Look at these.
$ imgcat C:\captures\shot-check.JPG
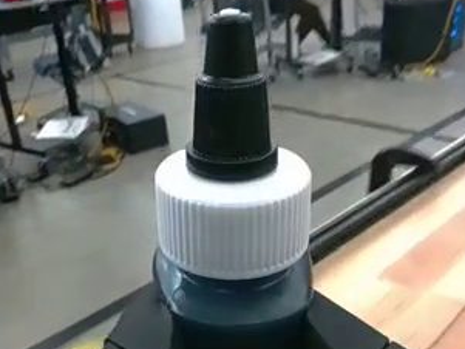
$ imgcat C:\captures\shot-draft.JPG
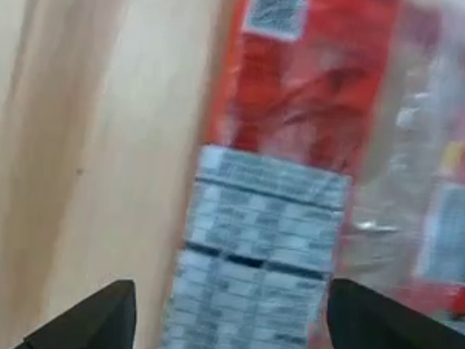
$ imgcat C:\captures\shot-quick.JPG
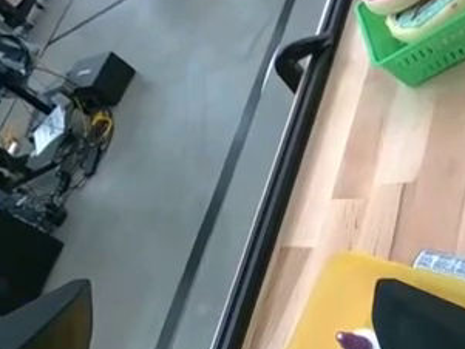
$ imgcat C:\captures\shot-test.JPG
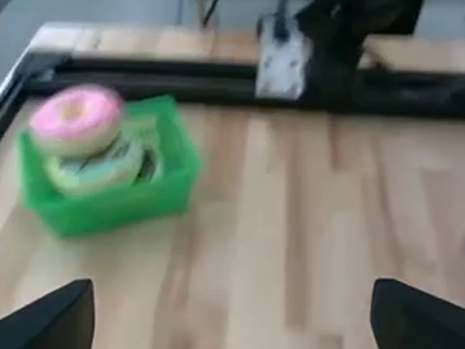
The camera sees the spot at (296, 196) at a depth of 0.49 meters.
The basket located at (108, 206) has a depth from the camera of 0.43 meters.
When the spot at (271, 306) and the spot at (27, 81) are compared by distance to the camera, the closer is the spot at (271, 306).
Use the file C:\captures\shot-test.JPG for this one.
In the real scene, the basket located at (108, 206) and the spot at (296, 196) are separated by 0.18 meters, point to point.
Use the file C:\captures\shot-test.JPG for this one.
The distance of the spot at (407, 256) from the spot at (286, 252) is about 0.10 meters.
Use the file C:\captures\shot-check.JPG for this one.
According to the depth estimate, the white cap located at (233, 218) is 0.08 meters from the camera.
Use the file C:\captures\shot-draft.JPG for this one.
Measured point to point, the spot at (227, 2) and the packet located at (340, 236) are 0.07 meters apart.
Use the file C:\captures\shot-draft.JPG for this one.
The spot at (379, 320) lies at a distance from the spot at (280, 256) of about 0.05 meters.
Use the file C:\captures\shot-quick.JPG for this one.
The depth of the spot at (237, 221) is 1.89 meters.
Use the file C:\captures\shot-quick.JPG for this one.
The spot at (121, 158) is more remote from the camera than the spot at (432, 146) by 2.32 meters.
